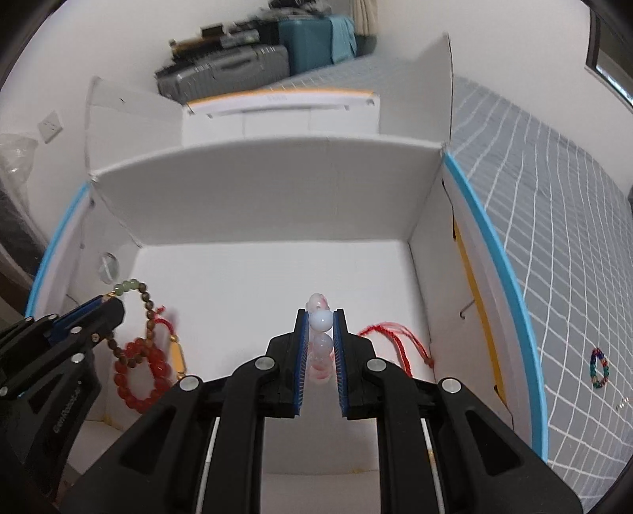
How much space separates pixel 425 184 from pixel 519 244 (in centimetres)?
22.1

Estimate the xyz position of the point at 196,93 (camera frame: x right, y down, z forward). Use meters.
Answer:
(-0.371, -0.484, 0.524)

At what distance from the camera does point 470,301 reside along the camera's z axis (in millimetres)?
135

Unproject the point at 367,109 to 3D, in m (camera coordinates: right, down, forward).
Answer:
(0.073, -0.244, 0.344)

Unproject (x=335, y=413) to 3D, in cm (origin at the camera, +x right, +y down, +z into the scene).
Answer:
(0.9, 12.2, 16.2)

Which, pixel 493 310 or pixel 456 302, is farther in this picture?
pixel 456 302

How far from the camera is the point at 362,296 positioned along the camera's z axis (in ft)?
0.72

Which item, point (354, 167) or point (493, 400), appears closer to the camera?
point (493, 400)

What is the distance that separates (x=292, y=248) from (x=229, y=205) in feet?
0.26

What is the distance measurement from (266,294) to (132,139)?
10.29 inches

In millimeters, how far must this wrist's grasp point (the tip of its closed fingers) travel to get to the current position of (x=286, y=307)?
90

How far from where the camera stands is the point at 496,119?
55.9 centimetres

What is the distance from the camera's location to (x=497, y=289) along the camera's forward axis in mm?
108

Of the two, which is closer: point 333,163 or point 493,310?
point 493,310

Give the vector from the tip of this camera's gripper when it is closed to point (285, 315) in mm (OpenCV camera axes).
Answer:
(-34, 14, 79)

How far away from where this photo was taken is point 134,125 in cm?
20.6

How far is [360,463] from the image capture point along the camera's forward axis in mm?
137

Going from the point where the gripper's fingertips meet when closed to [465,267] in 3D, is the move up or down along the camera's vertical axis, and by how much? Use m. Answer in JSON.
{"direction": "up", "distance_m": 0.030}

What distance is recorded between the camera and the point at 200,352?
0.18m

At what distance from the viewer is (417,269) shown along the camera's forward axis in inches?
9.10

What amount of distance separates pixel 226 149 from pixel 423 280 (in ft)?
0.67

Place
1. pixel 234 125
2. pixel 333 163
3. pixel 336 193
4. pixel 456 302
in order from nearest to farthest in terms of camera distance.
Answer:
pixel 456 302
pixel 333 163
pixel 336 193
pixel 234 125

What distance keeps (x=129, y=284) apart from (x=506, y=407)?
244mm

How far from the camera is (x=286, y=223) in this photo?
0.755 feet

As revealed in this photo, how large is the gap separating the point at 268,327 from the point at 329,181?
133 mm

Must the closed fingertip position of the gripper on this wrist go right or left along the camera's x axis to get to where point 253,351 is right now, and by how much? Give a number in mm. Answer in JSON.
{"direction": "left", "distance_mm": 60}

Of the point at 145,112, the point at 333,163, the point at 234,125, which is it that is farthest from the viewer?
the point at 234,125
